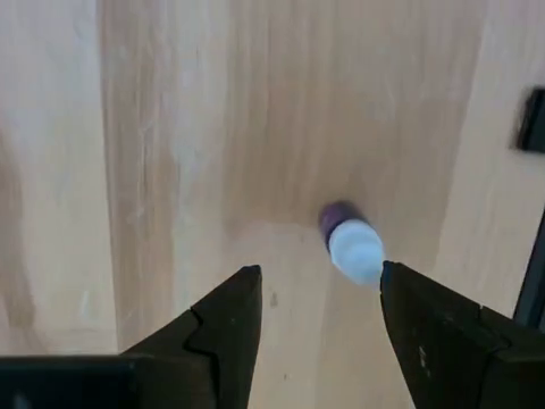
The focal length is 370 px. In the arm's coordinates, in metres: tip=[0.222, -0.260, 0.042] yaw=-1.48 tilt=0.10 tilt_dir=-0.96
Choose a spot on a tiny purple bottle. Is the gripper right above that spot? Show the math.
Tiny purple bottle: pixel (351, 241)
Where the gripper would land: (299, 218)
Error right in the picture: about 0.013 m
Error up in the picture: about 0.003 m
Picture right, in the arm's axes = (cos(yaw), sin(yaw)) = (cos(-1.48), sin(-1.48)) = (0.091, -0.996)
Picture up, in the arm's axes = (-sin(yaw), cos(yaw)) = (0.996, 0.091)
Move = error right * picture right + error up * picture up = 0.013 * (0.091, -0.996) + 0.003 * (0.996, 0.091) = (0.004, -0.013) m
Goal = tip + move = (0.222, -0.260) + (0.004, -0.013) = (0.226, -0.273) m
Length of the move = sqrt(0.004^2 + (-0.013)^2) = 0.014 m
Lined up (within 0.02 m)? 0.014 < 0.02, so yes
